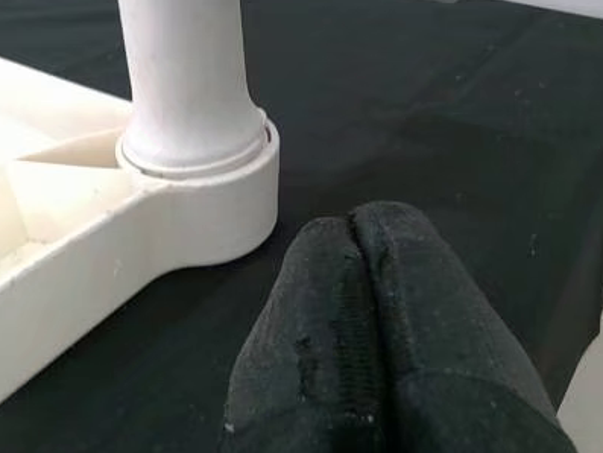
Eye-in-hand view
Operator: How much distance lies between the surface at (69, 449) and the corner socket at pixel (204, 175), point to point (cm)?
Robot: 9.7 cm
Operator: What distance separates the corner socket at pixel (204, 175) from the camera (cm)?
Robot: 22.6 cm
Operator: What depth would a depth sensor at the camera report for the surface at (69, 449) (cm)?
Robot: 18.8 cm
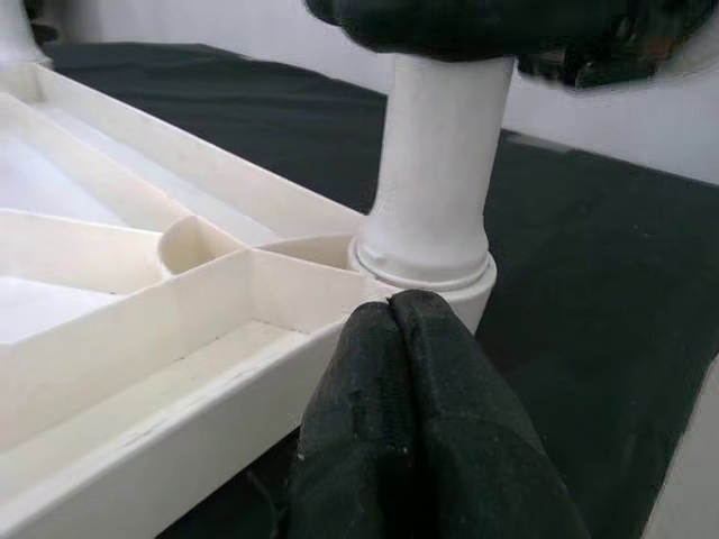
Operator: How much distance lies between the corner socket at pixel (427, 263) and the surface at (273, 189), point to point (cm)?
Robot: 12.5 cm
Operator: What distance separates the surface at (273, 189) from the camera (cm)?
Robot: 25.8 cm
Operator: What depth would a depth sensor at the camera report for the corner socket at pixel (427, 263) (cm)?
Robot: 16.6 cm
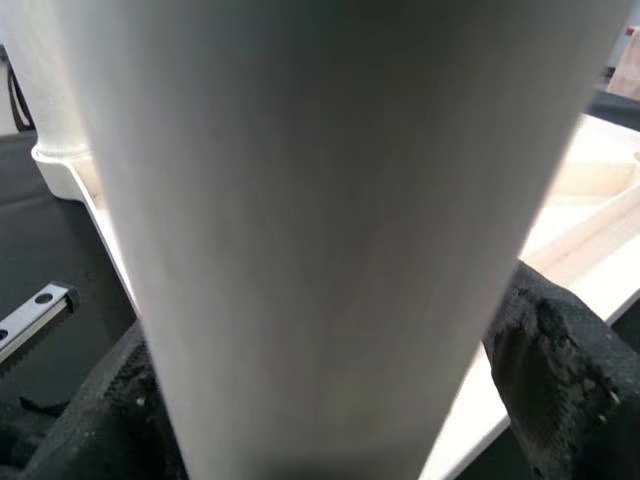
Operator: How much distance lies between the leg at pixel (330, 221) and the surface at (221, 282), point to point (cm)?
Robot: 1.6 cm
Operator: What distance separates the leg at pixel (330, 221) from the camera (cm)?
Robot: 4.4 cm
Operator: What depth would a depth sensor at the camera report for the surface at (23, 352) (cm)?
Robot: 16.4 cm
